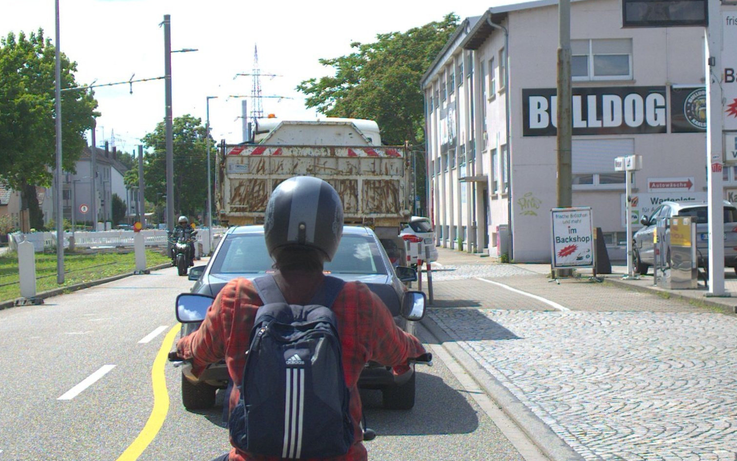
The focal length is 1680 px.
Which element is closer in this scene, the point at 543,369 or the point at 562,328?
the point at 543,369

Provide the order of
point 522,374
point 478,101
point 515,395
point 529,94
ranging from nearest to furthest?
1. point 515,395
2. point 522,374
3. point 529,94
4. point 478,101

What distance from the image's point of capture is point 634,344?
62.1 ft

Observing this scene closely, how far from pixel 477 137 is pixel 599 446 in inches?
2209

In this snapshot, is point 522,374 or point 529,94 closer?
point 522,374

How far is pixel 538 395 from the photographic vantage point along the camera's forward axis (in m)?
14.1

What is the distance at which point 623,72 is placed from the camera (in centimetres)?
4993

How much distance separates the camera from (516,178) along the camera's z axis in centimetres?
5282

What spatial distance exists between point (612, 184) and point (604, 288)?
18777 mm

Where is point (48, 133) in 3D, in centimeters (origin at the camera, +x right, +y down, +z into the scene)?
(-1433, -431, 7494)

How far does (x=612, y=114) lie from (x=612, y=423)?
125ft

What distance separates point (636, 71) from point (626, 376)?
116 feet

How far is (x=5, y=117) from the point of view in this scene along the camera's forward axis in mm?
75928

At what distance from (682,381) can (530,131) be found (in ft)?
115

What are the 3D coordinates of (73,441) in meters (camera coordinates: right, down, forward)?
(-2.03, 1.44, 11.49)

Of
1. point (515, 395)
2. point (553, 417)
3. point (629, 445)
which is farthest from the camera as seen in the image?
point (515, 395)

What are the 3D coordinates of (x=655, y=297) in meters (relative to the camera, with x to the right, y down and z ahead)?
(4.64, 1.08, 27.15)

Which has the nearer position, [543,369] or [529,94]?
[543,369]

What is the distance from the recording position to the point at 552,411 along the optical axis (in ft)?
42.8

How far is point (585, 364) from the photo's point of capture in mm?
16699

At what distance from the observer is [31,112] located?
242 feet

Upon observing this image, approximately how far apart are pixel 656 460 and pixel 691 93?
133 feet

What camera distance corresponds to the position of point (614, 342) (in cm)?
1915
